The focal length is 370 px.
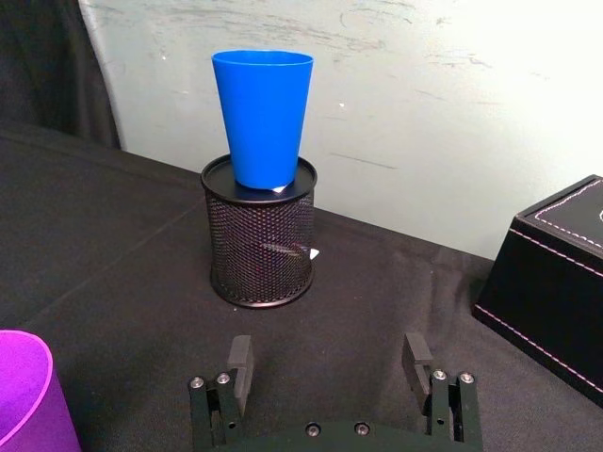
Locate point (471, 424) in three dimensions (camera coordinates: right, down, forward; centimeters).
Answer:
(5.7, 6.6, 12.3)

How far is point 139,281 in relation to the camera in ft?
1.016

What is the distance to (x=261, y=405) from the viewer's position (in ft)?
0.735

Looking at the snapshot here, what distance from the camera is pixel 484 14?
0.471 m

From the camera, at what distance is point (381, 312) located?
11.49 inches

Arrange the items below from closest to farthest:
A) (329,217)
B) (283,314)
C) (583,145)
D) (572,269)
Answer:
(572,269) < (283,314) < (329,217) < (583,145)

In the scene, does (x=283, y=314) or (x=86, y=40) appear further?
(x=86, y=40)

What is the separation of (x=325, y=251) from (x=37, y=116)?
2.465 feet

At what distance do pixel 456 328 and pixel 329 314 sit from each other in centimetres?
9.7

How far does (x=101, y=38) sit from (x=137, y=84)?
0.123 m

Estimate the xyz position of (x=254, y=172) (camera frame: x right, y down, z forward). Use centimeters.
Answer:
(-3.0, -3.6, 24.6)

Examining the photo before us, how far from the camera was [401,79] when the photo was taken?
0.558 m

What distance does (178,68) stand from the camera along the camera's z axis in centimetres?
75.7

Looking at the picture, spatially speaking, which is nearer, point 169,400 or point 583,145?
point 169,400

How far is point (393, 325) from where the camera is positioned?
0.281 metres

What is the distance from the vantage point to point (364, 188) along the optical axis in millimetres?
682

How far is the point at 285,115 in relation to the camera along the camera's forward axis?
0.222 meters

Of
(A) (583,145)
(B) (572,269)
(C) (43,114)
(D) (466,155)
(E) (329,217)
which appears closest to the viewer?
(B) (572,269)

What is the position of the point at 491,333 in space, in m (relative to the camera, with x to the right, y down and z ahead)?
(0.144, 0.081, 0.278)

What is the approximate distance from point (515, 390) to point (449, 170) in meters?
0.414

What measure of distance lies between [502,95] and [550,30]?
86 millimetres

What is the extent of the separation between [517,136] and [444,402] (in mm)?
503

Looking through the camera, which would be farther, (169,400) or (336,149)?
(336,149)
